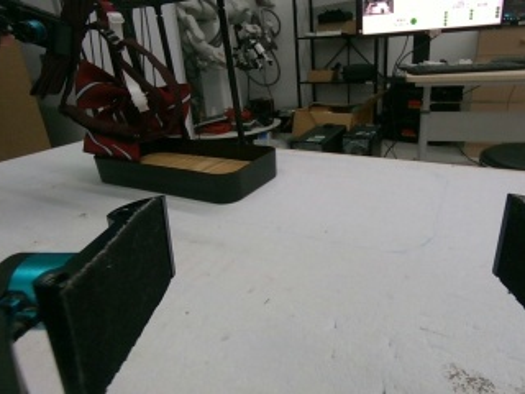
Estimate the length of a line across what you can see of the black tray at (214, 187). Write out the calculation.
True span ≈ 20.2 cm
Edges: (97, 164), (275, 177)
Span in the image = √((275 − 97)² + (177 − 164)²) = 178 px
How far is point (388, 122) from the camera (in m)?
2.804
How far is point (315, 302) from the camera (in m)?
0.202
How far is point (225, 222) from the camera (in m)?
0.302
